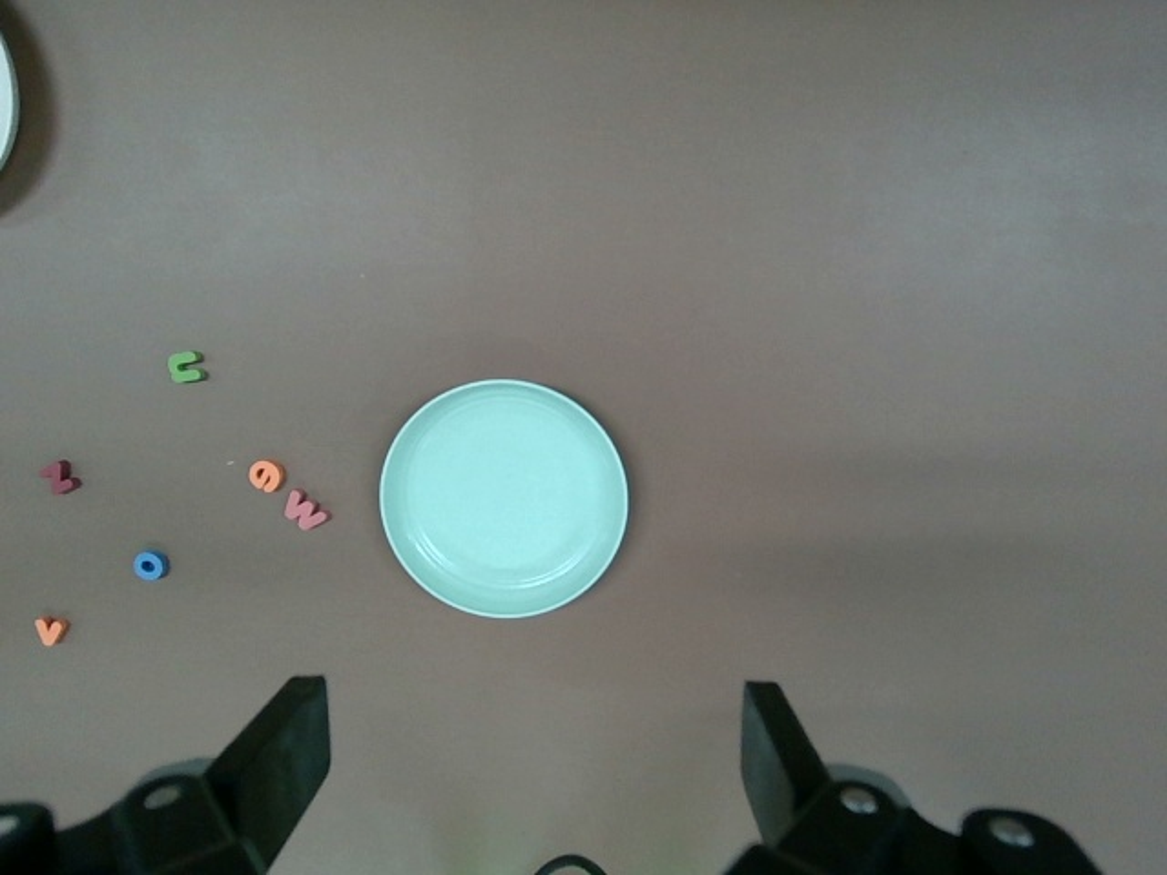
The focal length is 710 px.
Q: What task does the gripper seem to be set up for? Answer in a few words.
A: Possibly moving letters onto a plate
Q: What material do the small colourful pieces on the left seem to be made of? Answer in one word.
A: Plastic
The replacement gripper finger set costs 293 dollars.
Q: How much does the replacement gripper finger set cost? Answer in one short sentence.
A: It costs 293 dollars.
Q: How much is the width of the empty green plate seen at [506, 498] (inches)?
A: ~7.9 inches
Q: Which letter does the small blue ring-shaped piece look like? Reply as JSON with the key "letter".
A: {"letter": "O"}
